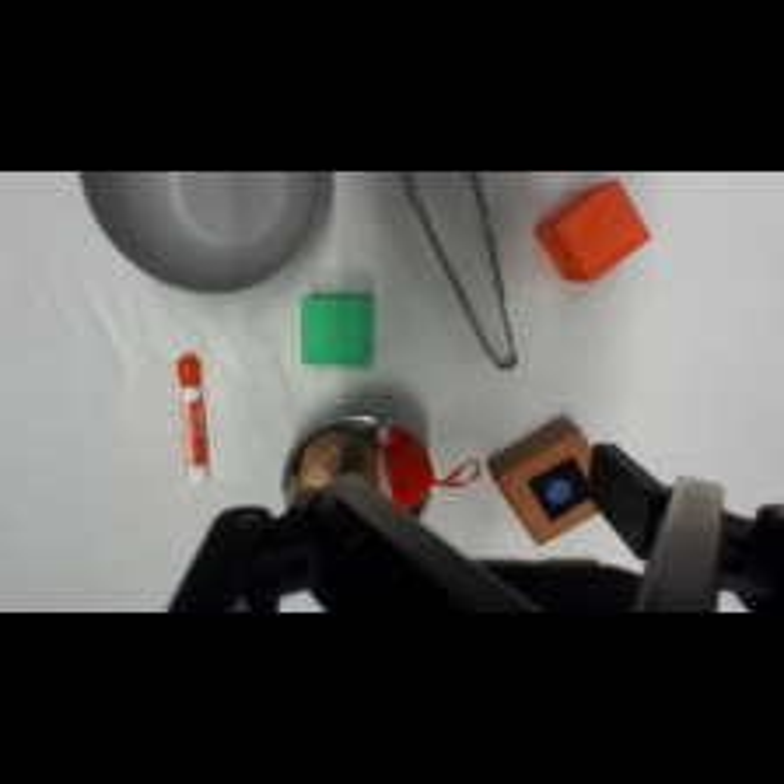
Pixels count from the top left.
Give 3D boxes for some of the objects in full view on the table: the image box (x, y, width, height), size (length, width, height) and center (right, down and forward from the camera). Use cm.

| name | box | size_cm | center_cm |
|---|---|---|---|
| orange block | [536, 182, 115, 102] | [6.5, 5.9, 5.1] | [16.1, -13.1, 35.4] |
| brown wooden block | [486, 420, 112, 126] | [9.0, 8.9, 4.3] | [15.2, 8.5, 41.2] |

